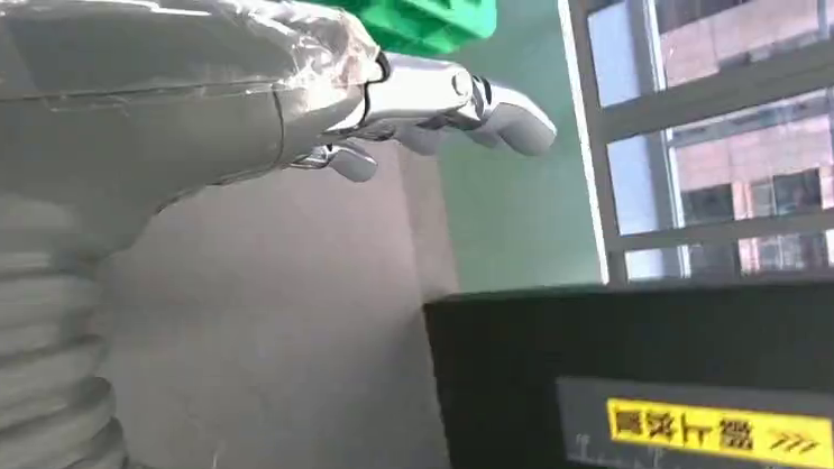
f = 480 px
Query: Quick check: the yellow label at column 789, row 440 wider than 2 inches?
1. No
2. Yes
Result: 1
